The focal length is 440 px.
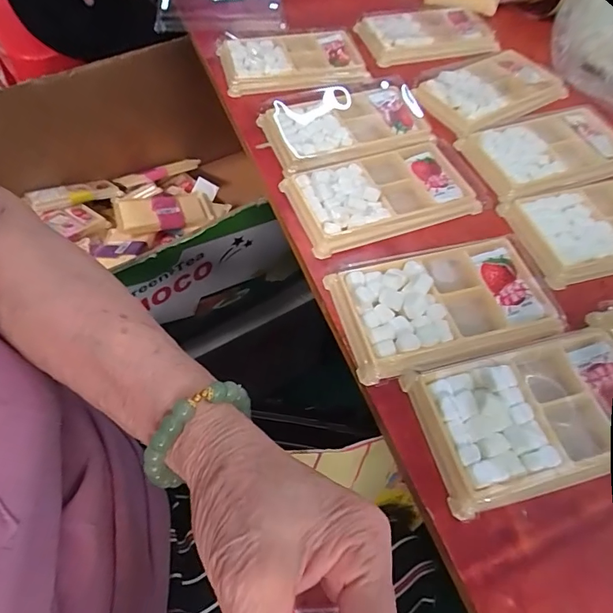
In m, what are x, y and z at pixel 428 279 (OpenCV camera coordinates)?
(0.078, -0.018, 0.284)

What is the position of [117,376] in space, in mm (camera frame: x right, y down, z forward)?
(-91, 34, 213)

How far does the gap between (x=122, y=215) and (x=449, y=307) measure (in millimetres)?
552

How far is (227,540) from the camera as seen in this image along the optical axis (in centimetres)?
15.9

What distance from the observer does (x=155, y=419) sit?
206mm

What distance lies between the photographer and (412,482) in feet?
0.752

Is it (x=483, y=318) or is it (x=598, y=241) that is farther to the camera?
(x=598, y=241)

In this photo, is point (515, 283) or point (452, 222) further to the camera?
point (452, 222)

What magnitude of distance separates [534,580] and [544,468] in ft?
0.173

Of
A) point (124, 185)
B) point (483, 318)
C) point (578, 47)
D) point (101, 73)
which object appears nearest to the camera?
point (483, 318)

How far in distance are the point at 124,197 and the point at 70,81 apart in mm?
172

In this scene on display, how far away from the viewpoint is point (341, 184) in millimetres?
338

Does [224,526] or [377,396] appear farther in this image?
[377,396]

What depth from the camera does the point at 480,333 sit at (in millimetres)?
272

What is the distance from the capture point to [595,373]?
10.15 inches

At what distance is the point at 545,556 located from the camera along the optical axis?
0.217m

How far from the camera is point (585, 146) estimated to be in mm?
378

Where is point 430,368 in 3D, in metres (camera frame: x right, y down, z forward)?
(0.073, 0.036, 0.259)

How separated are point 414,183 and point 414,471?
21.5 centimetres

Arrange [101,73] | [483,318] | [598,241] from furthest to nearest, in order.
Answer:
1. [101,73]
2. [598,241]
3. [483,318]

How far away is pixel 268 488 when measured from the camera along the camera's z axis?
0.558ft

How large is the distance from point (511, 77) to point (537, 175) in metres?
0.144
